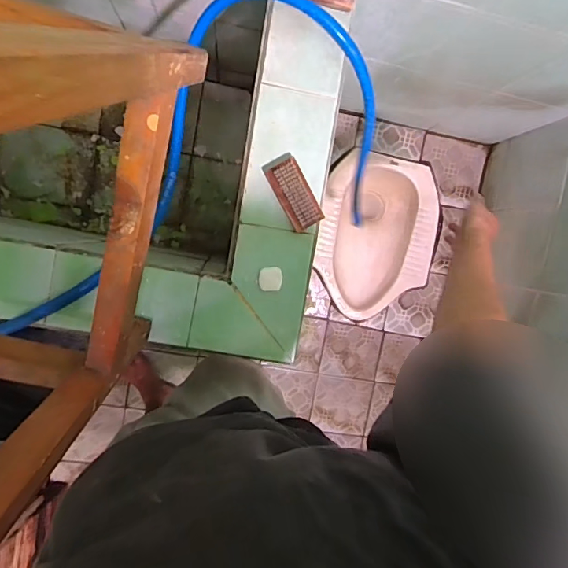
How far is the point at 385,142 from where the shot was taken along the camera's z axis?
4.220ft

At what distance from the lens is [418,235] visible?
131.6 cm

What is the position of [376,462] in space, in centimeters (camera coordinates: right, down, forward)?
(7.2, 13.8, 34.2)

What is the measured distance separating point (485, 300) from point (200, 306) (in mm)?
819

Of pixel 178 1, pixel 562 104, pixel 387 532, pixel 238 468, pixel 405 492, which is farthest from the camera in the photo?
pixel 562 104

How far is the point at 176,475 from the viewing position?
38.2 centimetres

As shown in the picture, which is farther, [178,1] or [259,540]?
[178,1]

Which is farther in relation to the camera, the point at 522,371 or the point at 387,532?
the point at 522,371

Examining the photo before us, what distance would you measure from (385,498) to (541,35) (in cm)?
81.5

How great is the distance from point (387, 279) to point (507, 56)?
2.219 ft

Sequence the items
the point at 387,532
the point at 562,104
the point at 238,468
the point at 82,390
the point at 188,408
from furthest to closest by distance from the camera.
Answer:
the point at 562,104 > the point at 188,408 > the point at 82,390 > the point at 238,468 > the point at 387,532

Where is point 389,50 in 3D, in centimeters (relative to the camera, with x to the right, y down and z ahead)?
(21.0, -46.2, 87.5)

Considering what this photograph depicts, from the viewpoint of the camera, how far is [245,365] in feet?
2.471

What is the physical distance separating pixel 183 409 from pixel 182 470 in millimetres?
328

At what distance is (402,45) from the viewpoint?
844 millimetres

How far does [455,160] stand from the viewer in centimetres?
131.4

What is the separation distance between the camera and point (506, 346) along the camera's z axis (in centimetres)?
101.4

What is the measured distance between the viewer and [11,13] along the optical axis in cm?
34.4

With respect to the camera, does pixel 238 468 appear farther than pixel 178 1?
No

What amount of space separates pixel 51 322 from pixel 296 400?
3.338 ft

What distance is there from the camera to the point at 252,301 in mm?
663

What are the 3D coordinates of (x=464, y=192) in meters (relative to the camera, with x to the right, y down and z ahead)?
(0.538, -0.273, 1.317)

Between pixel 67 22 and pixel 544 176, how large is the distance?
1.058 metres
